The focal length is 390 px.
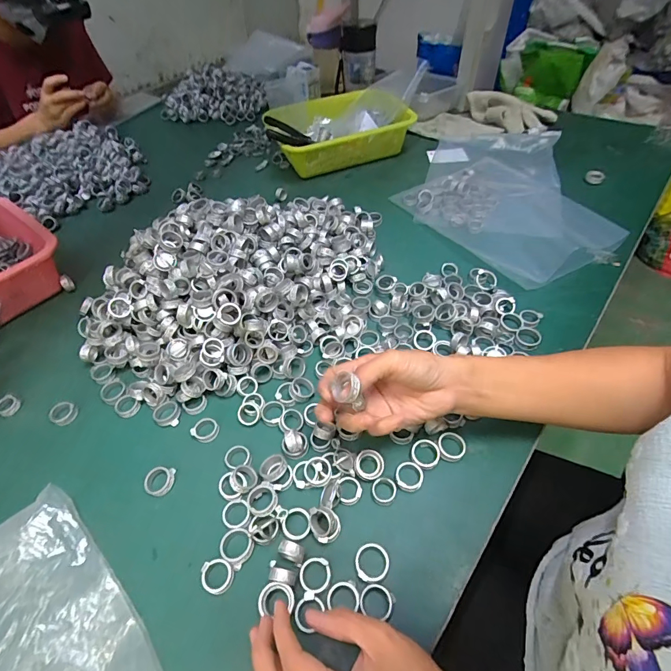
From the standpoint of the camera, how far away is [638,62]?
4.502 ft

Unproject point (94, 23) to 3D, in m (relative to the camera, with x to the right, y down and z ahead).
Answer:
(-1.181, -1.532, 1.925)

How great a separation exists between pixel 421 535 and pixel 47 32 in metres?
1.262

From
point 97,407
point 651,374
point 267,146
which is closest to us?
point 651,374

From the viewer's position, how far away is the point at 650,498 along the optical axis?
0.695 feet

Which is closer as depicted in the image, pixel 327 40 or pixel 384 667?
pixel 384 667

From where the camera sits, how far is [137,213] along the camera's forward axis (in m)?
0.769

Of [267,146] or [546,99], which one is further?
[546,99]

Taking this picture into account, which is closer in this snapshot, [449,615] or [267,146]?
[449,615]

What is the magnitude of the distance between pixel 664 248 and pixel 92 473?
1.880 metres

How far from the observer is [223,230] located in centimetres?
50.5

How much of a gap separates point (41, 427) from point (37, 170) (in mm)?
611

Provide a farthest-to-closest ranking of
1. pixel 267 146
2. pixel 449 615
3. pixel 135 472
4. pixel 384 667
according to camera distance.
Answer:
pixel 267 146 → pixel 135 472 → pixel 449 615 → pixel 384 667

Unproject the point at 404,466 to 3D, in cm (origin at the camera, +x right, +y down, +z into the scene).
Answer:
(6.7, 12.7, 37.9)

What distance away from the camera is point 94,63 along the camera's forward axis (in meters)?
1.044

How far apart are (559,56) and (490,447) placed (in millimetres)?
1803

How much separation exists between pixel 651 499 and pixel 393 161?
0.722m

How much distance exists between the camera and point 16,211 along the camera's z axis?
595 millimetres

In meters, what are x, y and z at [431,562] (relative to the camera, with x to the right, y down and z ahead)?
(0.081, 0.190, 0.329)

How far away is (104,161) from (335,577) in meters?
0.882

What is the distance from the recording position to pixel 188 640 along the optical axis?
30.5 cm

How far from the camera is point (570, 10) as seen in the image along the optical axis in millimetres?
1616

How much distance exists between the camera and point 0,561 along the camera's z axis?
1.010 feet
